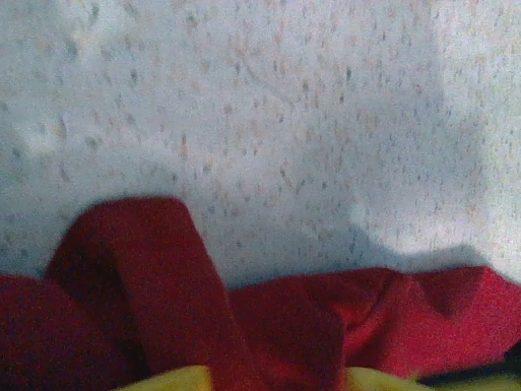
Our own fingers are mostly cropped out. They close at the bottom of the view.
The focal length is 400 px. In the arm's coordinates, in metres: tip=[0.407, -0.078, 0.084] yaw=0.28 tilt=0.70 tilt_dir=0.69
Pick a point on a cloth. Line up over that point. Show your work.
Cloth: pixel (132, 304)
Spot straight below the gripper: (242, 364)
Offset right in the image ≈ -0.020 m
Offset up in the image ≈ 0.014 m
Image right, in the arm's axes = (cos(yaw), sin(yaw)) = (cos(0.28), sin(0.28)) = (0.961, 0.276)
Image up, in the arm's axes = (-sin(yaw), cos(yaw)) = (-0.276, 0.961)
Move = offset right * image right + offset up * image up = -0.020 * (0.961, 0.276) + 0.014 * (-0.276, 0.961) = (-0.023, 0.008) m
Target = tip + move = (0.407, -0.078) + (-0.023, 0.008) = (0.384, -0.070) m
Distance to move = sqrt((-0.023)^2 + 0.008^2) = 0.024 m
Lined up to begin with (within 0.02 m)? 0.024 >= 0.02, so no
